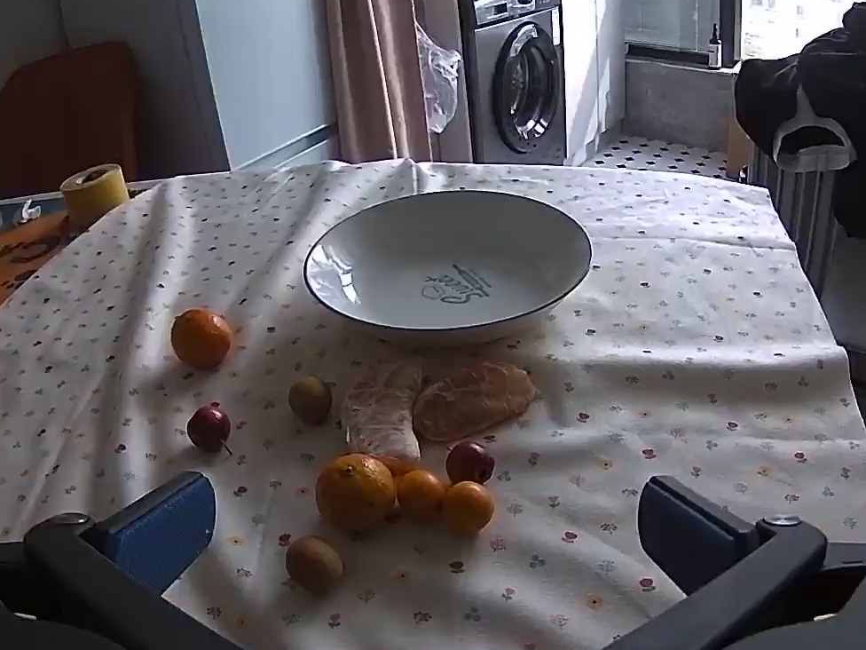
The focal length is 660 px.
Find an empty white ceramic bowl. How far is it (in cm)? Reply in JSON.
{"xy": [447, 265], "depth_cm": 52.3}
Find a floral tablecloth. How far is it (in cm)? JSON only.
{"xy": [671, 355], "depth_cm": 40.4}
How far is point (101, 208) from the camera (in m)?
0.710
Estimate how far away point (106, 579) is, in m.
0.071
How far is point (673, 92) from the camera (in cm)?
268.9
